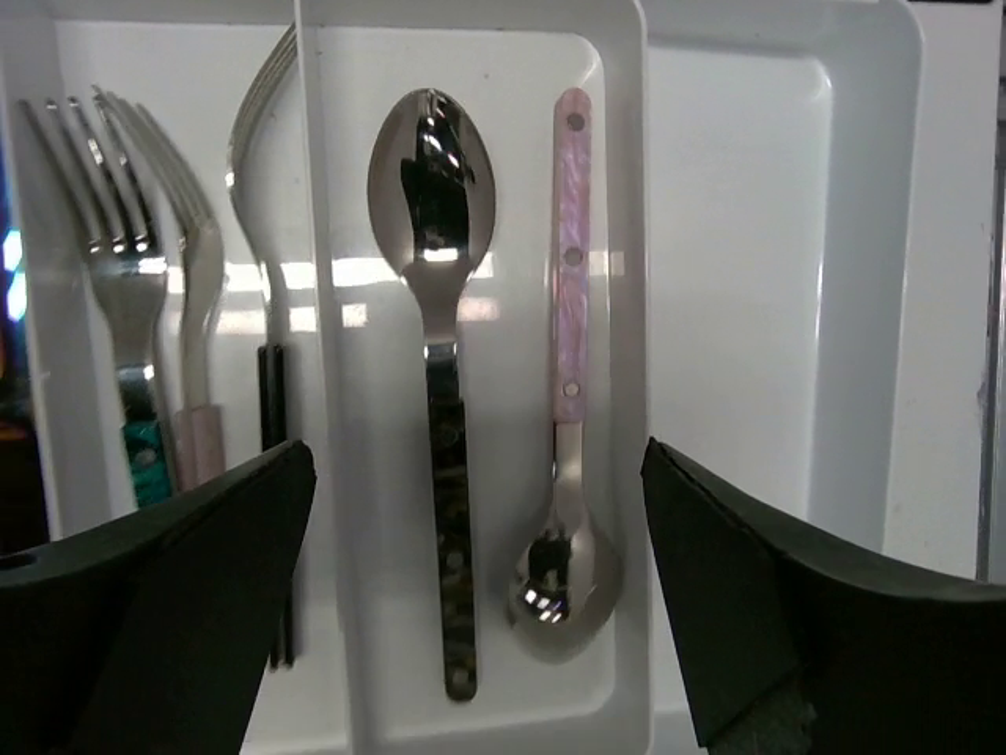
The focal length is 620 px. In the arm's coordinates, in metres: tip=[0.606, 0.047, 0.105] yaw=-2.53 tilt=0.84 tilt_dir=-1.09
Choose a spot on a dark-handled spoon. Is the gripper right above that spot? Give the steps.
Dark-handled spoon: pixel (442, 394)
Spot straight below the gripper: (458, 423)
Gap right in the image ~ -0.005 m
Gap up in the image ~ 0.010 m
Image right, in the arm's axes = (cos(yaw), sin(yaw)) = (cos(-2.53), sin(-2.53)) = (-0.819, -0.574)
Image up, in the arm's axes = (-sin(yaw), cos(yaw)) = (0.574, -0.819)
Move = gap right * image right + gap up * image up = -0.005 * (-0.819, -0.574) + 0.010 * (0.574, -0.819) = (0.010, -0.005) m
Goal = tip + move = (0.606, 0.047) + (0.010, -0.005) = (0.616, 0.042) m
Length of the move = sqrt(0.010**2 + (-0.005)**2) = 0.011 m
Lined up (within 0.02 m)? 0.011 < 0.02, so yes
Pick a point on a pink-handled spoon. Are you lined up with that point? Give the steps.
Pink-handled spoon: pixel (568, 362)
Spot straight below the gripper: (458, 423)
Gap right in the image ~ 0.040 m
Gap up in the image ~ 0.021 m
Image right, in the arm's axes = (cos(yaw), sin(yaw)) = (cos(-2.53), sin(-2.53)) = (-0.819, -0.574)
Image up, in the arm's axes = (-sin(yaw), cos(yaw)) = (0.574, -0.819)
Move = gap right * image right + gap up * image up = 0.040 * (-0.819, -0.574) + 0.021 * (0.574, -0.819) = (-0.021, -0.040) m
Goal = tip + move = (0.606, 0.047) + (-0.021, -0.040) = (0.585, 0.007) m
Length of the move = sqrt((-0.021)**2 + (-0.040)**2) = 0.045 m
Lined up (within 0.02 m)? 0.045 >= 0.02, so no
